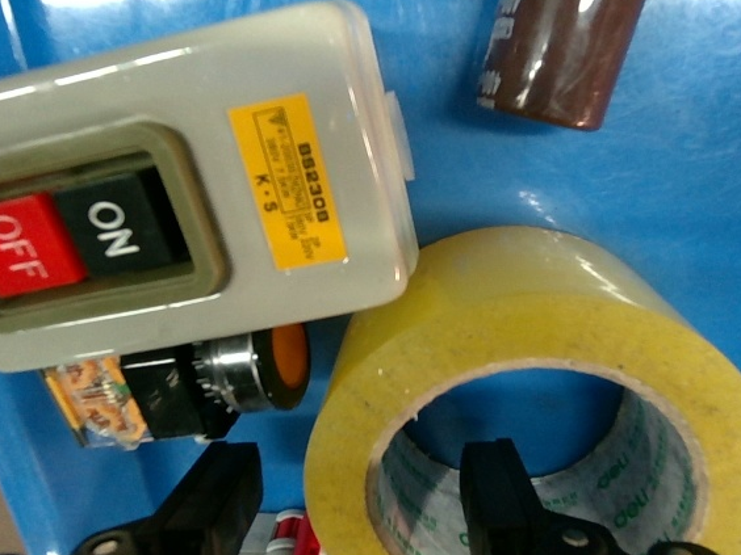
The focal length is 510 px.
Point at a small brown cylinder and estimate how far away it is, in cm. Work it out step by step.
Pixel: (559, 40)
Endpoints: (497, 14), (628, 48)
Apparent span = sqrt((628 - 497)^2 + (48 - 14)^2) = 135 px
True span: about 2.8 cm
Depth = focal length * true span / apparent span = 510 * 2.8 / 135 = 10.6 cm
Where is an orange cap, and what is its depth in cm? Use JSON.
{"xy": [237, 369], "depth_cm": 12.8}
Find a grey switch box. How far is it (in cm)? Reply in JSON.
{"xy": [166, 184], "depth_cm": 9.1}
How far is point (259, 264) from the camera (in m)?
0.098
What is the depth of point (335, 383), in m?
0.114
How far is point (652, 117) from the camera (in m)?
0.132
